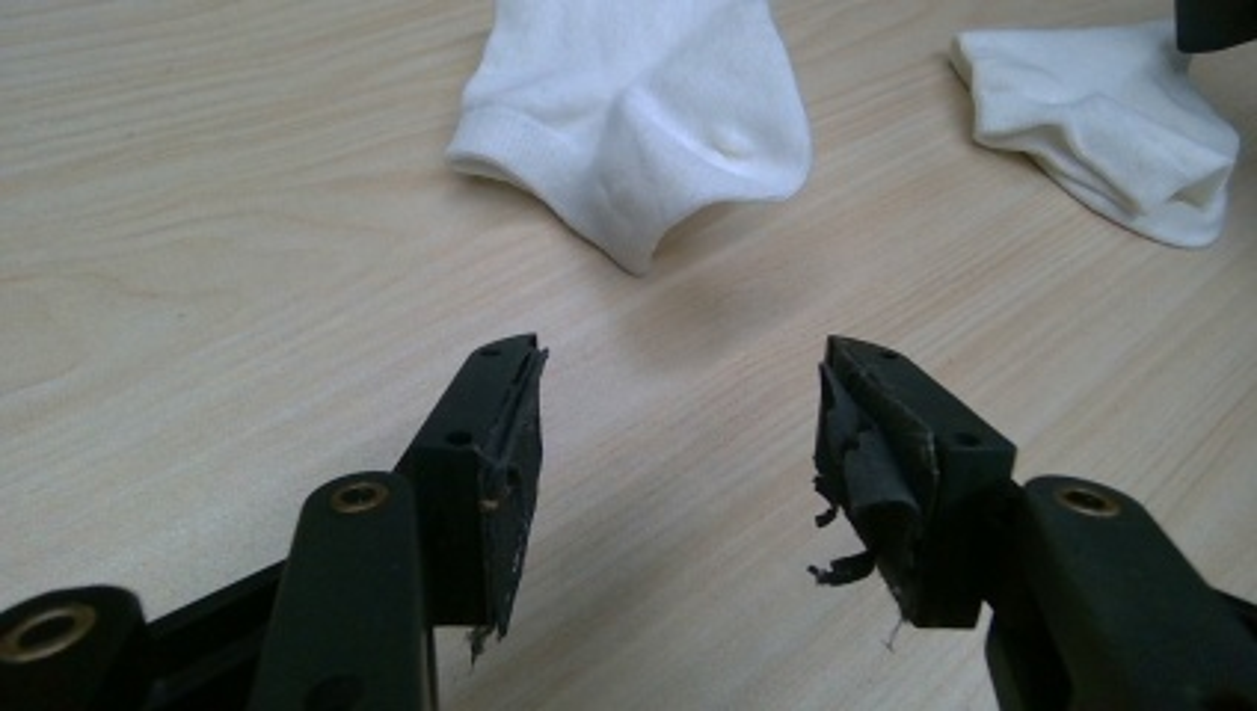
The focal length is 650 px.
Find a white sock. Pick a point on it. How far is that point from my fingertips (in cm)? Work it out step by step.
Where the fingertips would meet: pixel (683, 398), depth ≈ 11.4 cm
White sock: pixel (635, 117), depth ≈ 15.6 cm
Forward = object depth − fingertip depth = 15.6 − 11.4 = 4.2 cm
Right of the fingertips ≈ -0.8 cm
Down from the fingertips ≈ -6.5 cm
Total distance = √(forward² + right² + down²) = √(4.2² + (-0.8)² + (-6.5)²) = 7.8 cm
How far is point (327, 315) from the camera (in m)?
0.147
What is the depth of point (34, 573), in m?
0.111
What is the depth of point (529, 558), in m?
0.127
